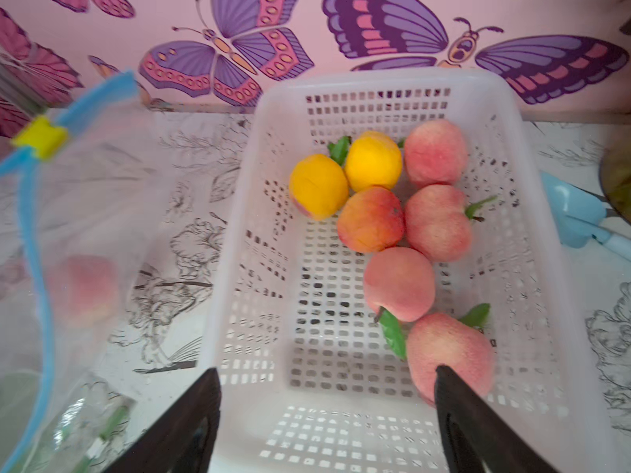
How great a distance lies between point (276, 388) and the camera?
10.58 inches

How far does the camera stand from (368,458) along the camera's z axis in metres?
0.181

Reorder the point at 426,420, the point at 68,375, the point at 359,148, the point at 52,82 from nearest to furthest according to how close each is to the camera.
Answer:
the point at 426,420
the point at 359,148
the point at 68,375
the point at 52,82

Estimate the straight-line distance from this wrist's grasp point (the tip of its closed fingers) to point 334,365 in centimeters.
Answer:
19.9

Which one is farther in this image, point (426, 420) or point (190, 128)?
point (190, 128)

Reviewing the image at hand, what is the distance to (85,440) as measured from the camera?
0.971 ft

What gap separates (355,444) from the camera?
19.8 centimetres

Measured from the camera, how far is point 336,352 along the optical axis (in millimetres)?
283

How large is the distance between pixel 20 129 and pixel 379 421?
827 mm

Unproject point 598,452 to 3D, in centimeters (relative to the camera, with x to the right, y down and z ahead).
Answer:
(16.6, 11.8, 15.1)

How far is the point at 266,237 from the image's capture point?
10.89 inches

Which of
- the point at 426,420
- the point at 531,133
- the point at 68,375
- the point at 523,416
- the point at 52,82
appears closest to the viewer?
the point at 523,416

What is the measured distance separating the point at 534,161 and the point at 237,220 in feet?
0.884

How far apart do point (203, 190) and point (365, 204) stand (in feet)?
0.836

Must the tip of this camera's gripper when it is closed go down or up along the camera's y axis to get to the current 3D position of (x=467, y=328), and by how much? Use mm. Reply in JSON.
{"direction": "down", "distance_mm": 24}

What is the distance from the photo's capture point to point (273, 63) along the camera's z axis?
1.329 ft

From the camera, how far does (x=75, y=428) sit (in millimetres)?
302

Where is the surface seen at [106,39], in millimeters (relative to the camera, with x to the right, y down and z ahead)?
(-327, -288, 426)

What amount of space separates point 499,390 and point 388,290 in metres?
0.128

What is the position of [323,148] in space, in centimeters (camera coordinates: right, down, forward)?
(1.1, -11.4, 36.4)

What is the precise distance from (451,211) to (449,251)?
3.7 centimetres

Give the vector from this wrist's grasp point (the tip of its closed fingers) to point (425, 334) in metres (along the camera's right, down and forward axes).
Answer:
(0.090, 0.029, 0.130)

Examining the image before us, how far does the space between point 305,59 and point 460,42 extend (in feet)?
0.692

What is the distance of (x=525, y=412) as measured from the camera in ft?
0.663

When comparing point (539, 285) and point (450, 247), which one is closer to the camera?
point (539, 285)

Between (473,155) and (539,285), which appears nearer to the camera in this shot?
(539,285)

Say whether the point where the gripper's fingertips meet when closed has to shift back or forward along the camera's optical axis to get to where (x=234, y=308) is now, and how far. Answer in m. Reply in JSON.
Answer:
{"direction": "forward", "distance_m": 0.127}
